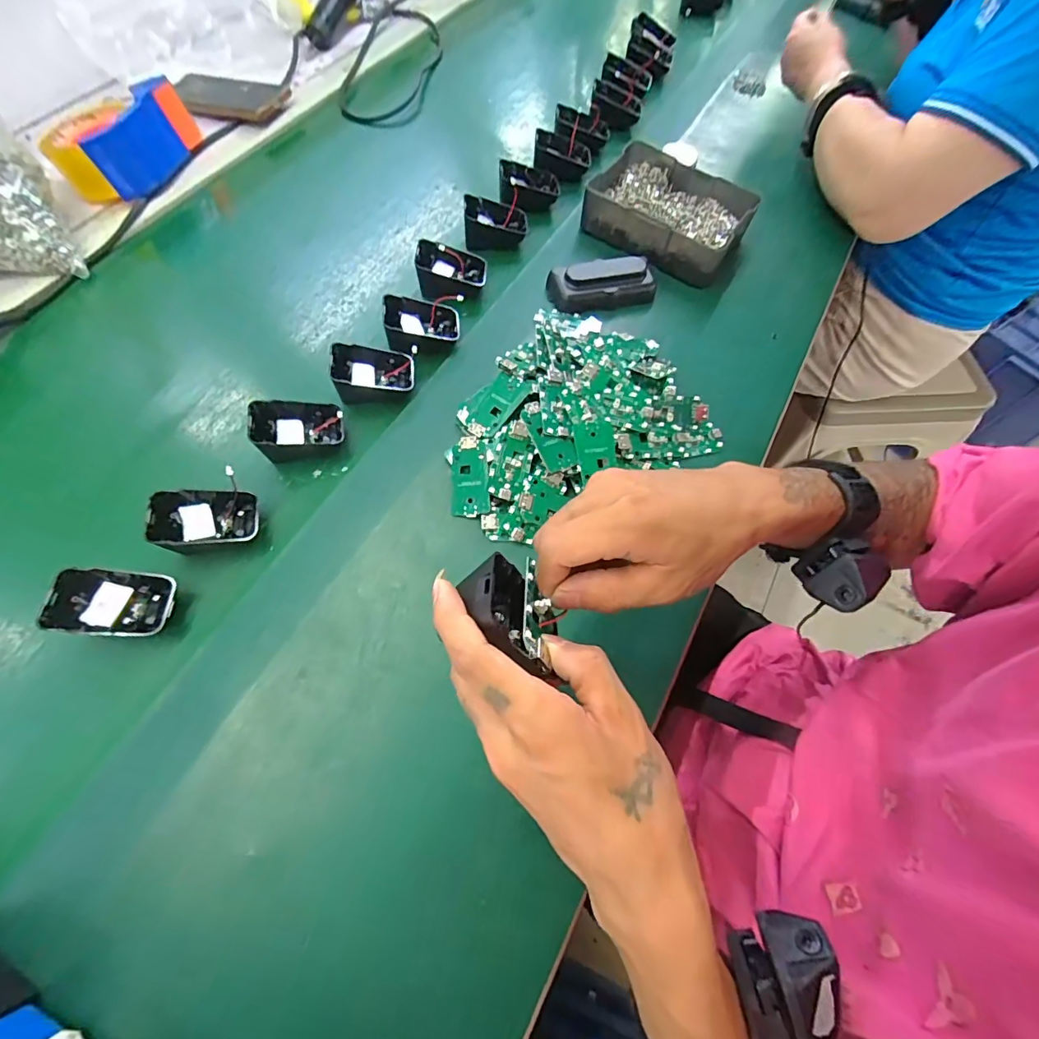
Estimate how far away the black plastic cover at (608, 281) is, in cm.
47.7
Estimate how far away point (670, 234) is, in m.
0.500
